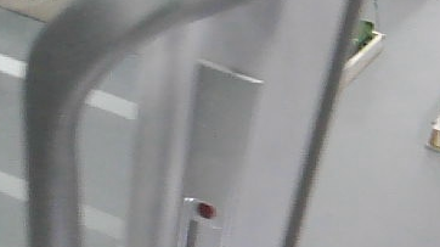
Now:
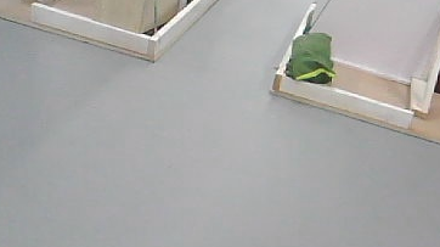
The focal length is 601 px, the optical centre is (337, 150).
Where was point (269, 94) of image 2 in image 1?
[425, 149]
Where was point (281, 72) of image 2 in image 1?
[438, 127]
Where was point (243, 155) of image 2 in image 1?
[402, 209]
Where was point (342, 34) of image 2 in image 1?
out of view
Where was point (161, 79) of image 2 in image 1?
hidden
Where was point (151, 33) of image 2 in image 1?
hidden
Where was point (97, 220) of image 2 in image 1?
out of view
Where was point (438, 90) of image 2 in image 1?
out of view
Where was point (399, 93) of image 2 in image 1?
out of view
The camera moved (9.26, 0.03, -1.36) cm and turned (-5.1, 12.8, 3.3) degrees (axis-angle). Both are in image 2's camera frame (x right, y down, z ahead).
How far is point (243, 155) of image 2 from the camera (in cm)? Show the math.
In image 1: (402, 209)
Lens distortion: small
With the camera's turn undone = (402, 209) rotated by (5.1, -12.8, -3.3) degrees = (269, 155)
Parallax in x = 269 - 243 = 26 px
Pixels from centre = 269 - 337 = -68 px
Depth = (focal length * move right - pixels from centre * move ahead) / parallax = (601 * 9.26 - (-68) * (-1.36)) / 26 = (5565.26 - 92.48) / 26 = 5472.78 / 26 = 210.5 cm
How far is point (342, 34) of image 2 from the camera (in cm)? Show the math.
In image 1: out of view, so can't triangulate
Depth: about 300.2 cm
